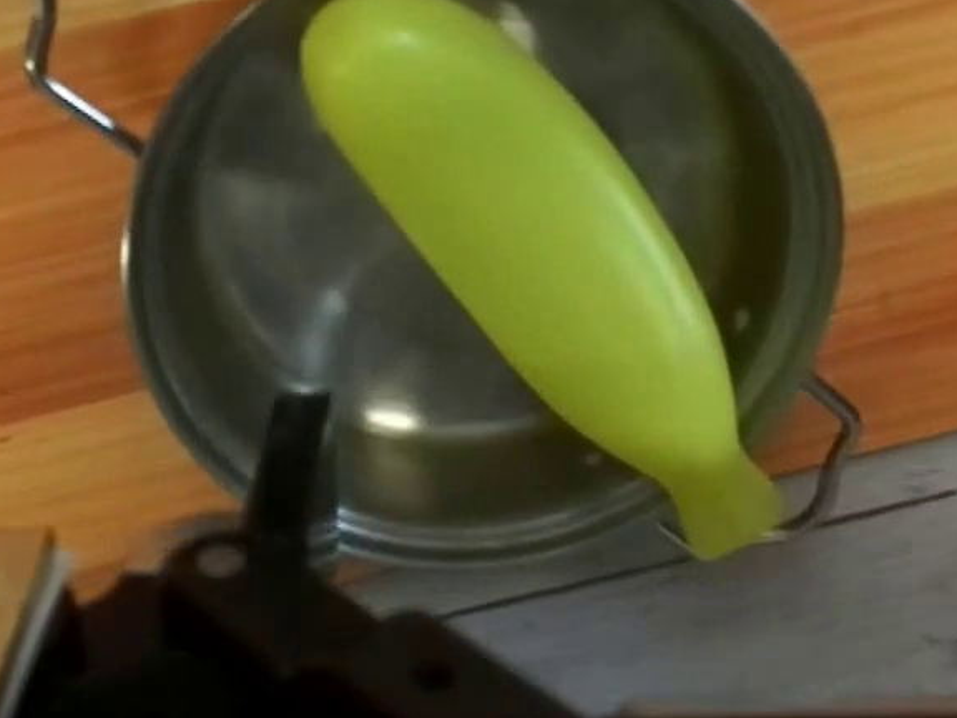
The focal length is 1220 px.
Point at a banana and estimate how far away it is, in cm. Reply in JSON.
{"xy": [535, 231], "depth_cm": 16.7}
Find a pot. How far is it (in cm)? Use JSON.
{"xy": [263, 251], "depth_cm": 19.2}
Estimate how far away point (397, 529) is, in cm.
19.0
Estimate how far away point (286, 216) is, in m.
0.190
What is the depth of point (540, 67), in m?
0.168
